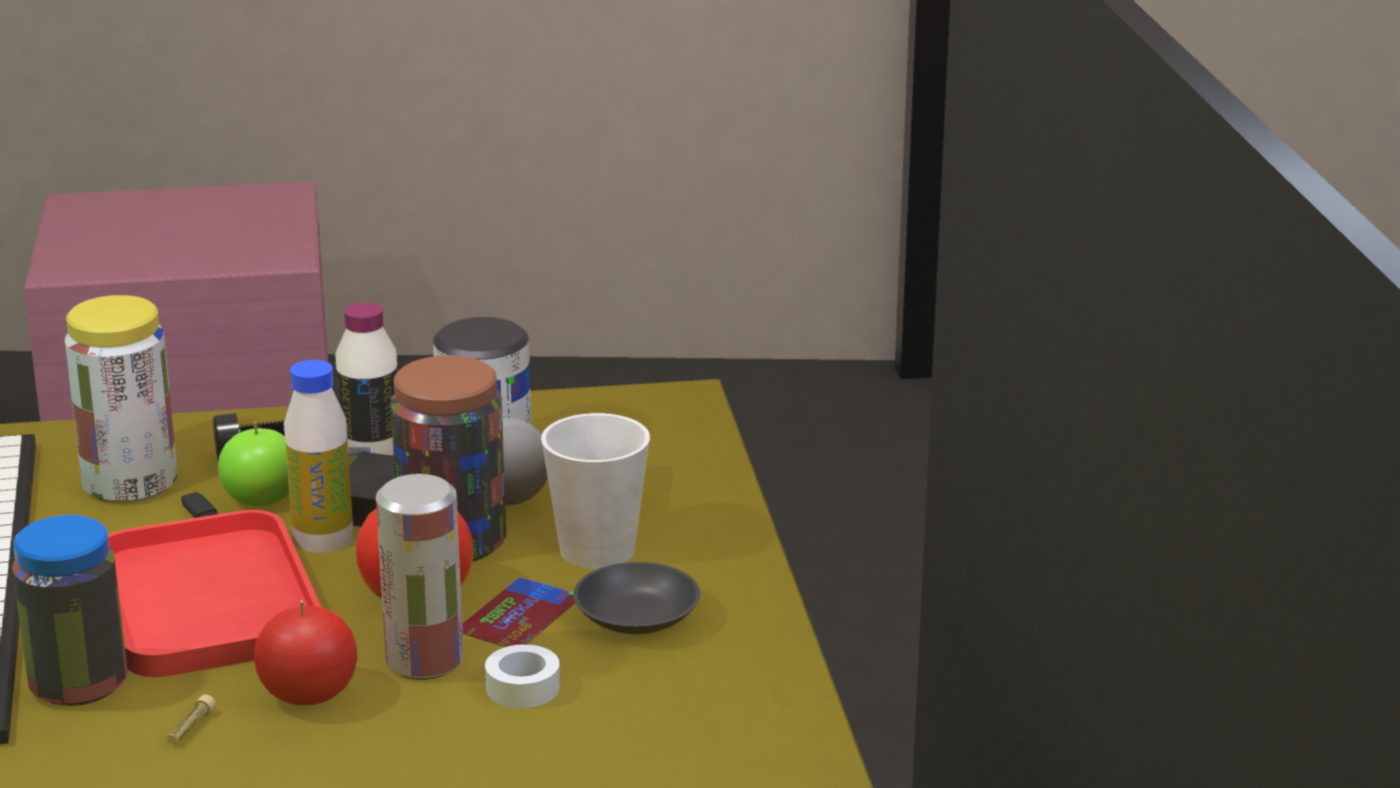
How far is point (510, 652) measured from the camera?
5.518 ft

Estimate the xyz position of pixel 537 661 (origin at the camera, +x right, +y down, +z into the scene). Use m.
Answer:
(-0.110, 0.181, 1.683)

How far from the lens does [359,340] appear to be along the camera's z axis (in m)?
1.944

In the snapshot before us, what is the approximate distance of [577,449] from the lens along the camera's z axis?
184.5 cm

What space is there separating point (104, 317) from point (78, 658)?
33.0cm

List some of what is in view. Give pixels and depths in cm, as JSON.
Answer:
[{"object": "jar", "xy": [69, 610], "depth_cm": 161.8}]

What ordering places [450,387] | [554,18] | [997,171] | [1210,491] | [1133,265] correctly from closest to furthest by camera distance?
[1210,491]
[1133,265]
[450,387]
[997,171]
[554,18]

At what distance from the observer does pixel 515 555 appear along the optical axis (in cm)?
184.1

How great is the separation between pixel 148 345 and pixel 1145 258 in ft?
2.489

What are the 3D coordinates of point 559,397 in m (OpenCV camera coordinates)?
(-0.118, 0.003, 2.084)

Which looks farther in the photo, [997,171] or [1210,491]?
[997,171]

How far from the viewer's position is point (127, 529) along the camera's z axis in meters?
1.838

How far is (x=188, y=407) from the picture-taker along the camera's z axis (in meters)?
3.267

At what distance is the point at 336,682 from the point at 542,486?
313mm

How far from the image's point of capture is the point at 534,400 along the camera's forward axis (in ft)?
6.820

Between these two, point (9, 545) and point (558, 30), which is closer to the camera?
point (9, 545)

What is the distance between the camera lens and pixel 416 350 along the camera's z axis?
436.4 cm

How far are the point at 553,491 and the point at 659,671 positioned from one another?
0.181 m
